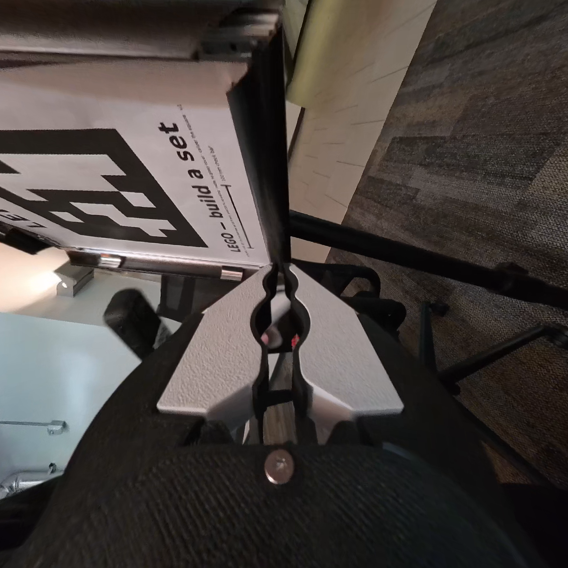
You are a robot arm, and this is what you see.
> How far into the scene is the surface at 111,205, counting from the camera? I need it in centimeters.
15.9
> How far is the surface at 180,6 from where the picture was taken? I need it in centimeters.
6.8
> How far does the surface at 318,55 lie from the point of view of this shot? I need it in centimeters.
400.6
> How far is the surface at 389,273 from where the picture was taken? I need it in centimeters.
145.3
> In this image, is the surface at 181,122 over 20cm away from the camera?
no
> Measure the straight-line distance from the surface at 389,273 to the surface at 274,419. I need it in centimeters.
206.0
